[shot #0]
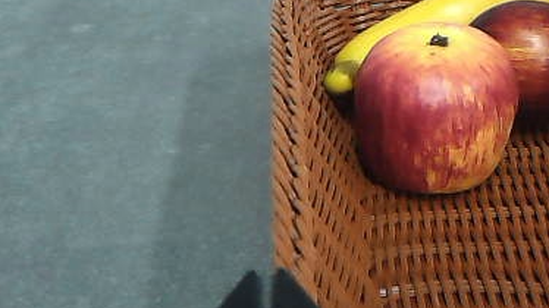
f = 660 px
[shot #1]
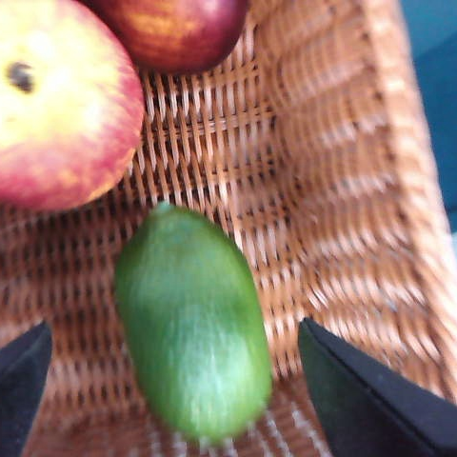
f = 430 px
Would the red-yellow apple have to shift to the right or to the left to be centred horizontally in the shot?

right

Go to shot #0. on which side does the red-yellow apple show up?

right

